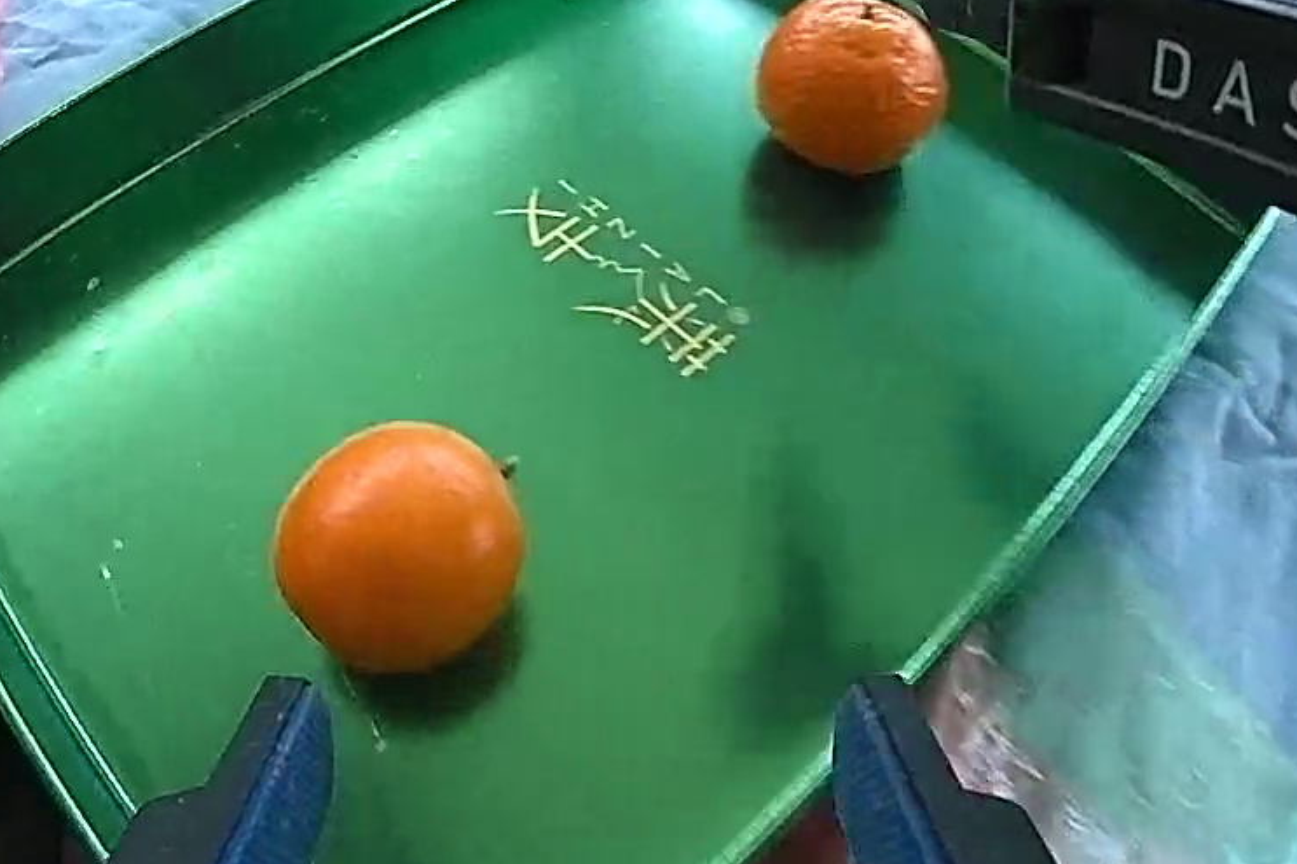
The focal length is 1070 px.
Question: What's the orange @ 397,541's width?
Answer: 41 mm.

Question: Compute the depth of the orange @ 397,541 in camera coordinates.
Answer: 165 mm.

